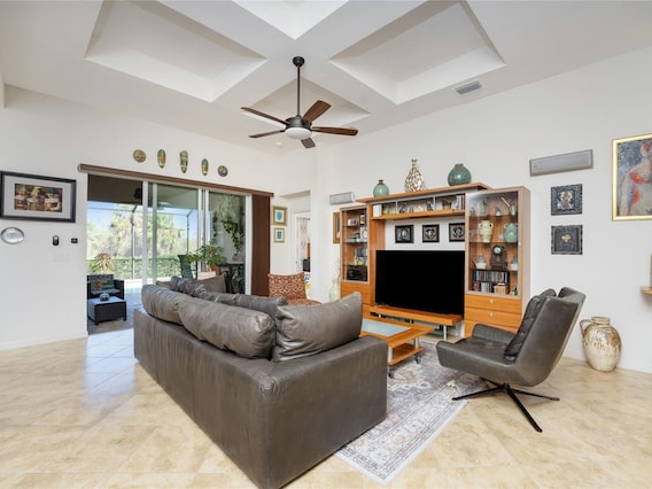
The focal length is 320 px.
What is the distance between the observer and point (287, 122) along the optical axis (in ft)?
10.4

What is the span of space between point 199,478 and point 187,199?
482 cm

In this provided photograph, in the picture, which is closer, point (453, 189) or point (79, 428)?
point (79, 428)

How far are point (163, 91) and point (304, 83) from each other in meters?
1.71

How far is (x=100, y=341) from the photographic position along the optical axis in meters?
4.24

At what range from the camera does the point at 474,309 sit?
369 cm

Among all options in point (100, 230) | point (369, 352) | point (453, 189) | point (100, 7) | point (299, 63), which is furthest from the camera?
point (100, 230)

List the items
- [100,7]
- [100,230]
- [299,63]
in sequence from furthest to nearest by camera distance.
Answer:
[100,230]
[299,63]
[100,7]

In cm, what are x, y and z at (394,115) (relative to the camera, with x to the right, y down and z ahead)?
(100, -187, 452)

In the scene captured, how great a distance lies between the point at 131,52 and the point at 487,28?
364 centimetres

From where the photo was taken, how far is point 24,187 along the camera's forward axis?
160 inches

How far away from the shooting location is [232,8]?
2.53 metres

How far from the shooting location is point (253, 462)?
155cm

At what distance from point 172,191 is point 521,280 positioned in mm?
5402

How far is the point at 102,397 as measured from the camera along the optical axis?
2.63 metres

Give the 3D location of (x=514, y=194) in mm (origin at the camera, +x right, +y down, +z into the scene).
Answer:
(2185, -577, 3542)

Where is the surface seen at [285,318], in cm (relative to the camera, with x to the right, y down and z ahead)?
(-22, 40, 174)

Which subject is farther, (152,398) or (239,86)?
(239,86)

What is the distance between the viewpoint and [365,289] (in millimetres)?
4862

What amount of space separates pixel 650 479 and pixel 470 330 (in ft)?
7.02

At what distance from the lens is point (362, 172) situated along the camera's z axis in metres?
5.33

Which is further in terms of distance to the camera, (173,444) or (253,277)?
(253,277)

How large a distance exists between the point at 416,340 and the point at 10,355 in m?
4.51
